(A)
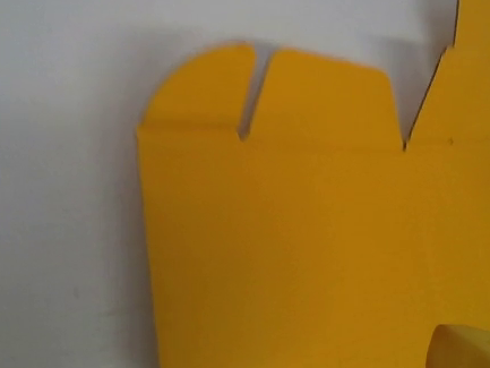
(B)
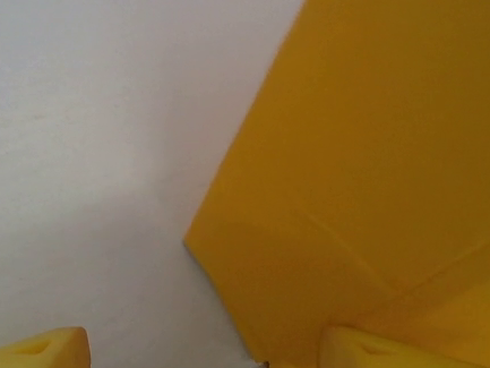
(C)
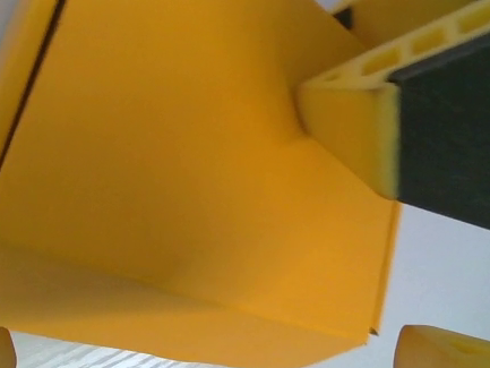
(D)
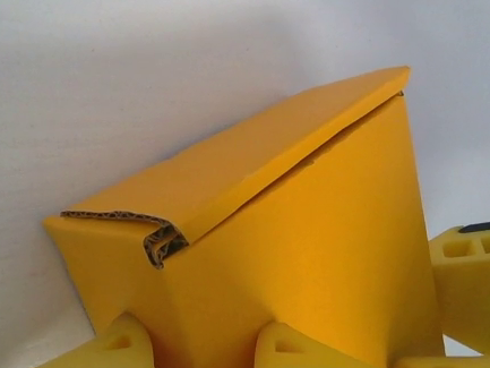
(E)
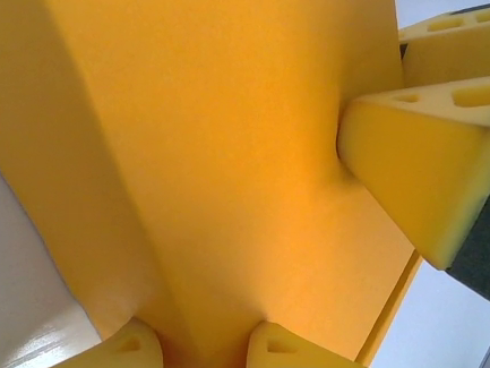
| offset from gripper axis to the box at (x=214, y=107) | right 0.2 cm, then up 5.1 cm |
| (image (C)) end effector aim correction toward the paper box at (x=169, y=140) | left 0.7 cm, then up 3.2 cm |
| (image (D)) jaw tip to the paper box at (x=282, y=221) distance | 3.2 cm |
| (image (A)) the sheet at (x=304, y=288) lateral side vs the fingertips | right |
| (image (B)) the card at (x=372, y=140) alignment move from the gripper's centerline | right 2.6 cm, then up 4.9 cm |
